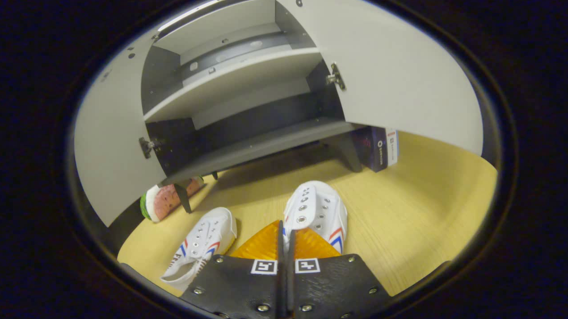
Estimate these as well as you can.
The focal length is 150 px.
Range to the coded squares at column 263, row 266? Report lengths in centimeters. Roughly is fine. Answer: 6 cm
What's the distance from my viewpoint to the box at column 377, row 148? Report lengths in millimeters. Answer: 262 mm
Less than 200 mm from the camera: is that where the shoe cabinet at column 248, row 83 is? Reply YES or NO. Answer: NO
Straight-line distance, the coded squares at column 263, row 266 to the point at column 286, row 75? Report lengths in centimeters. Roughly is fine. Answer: 44 cm
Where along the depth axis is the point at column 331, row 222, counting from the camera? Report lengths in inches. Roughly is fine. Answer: 5 in
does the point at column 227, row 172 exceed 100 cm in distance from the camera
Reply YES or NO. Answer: NO
